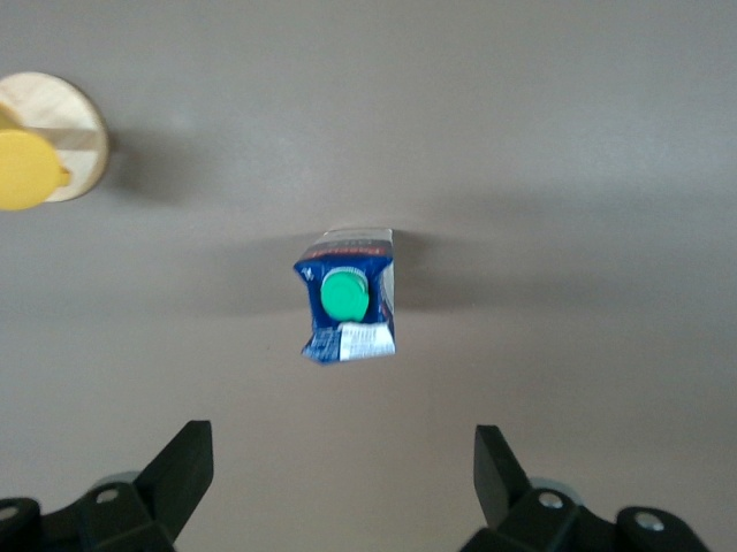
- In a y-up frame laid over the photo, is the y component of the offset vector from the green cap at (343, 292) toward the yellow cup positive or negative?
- positive
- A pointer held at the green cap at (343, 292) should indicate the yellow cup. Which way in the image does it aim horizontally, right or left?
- left
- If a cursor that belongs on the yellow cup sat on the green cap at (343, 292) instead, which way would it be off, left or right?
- right
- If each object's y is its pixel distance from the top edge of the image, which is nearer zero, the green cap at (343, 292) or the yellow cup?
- the yellow cup
